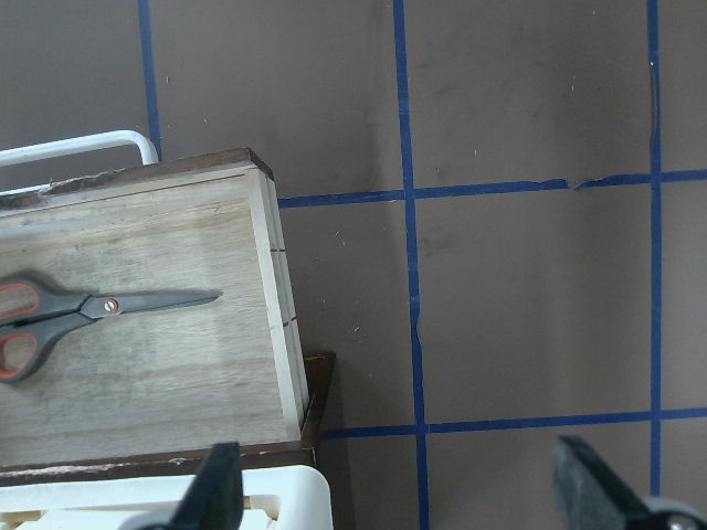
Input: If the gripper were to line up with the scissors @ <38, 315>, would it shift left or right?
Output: left
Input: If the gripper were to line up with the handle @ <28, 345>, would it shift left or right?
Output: left
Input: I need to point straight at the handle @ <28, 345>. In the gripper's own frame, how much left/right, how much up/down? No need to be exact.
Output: left: 27 cm, down: 3 cm
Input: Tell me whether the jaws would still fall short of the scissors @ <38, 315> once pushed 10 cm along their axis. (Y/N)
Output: Y
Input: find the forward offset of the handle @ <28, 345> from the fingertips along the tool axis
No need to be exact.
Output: 23 cm
